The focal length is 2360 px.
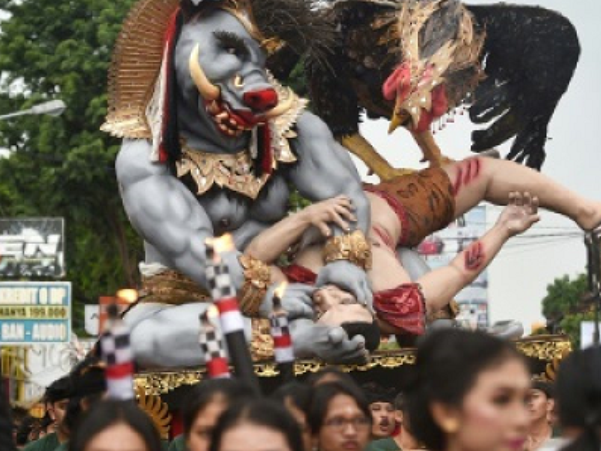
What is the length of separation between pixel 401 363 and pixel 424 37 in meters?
2.62

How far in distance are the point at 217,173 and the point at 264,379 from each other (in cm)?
147

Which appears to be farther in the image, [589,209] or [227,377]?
[589,209]

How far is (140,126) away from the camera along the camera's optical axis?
50.0 feet

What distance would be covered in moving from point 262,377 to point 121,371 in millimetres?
6803

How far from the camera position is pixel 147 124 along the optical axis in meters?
15.2

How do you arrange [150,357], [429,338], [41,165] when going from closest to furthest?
1. [429,338]
2. [150,357]
3. [41,165]

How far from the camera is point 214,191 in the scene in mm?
15239

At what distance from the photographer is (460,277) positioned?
16117mm

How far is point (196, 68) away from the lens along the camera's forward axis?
14.7 metres

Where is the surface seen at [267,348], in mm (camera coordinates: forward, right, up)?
(14855, -209, -776)

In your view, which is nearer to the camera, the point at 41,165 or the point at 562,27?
the point at 562,27

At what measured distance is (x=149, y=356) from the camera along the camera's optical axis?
48.7ft

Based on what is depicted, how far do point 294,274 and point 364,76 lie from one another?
2276 millimetres

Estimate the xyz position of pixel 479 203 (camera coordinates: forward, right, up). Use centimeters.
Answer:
(1707, 129, 16)

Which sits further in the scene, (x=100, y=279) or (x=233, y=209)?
(x=100, y=279)

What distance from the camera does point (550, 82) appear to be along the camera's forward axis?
1741 cm

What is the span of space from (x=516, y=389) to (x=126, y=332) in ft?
6.56

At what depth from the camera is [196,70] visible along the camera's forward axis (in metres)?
14.7

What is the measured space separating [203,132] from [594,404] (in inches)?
344

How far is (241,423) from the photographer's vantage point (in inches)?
263

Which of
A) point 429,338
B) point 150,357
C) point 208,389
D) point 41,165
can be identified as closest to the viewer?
point 429,338

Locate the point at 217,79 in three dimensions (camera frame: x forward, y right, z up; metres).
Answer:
(14.82, -0.52, 0.92)
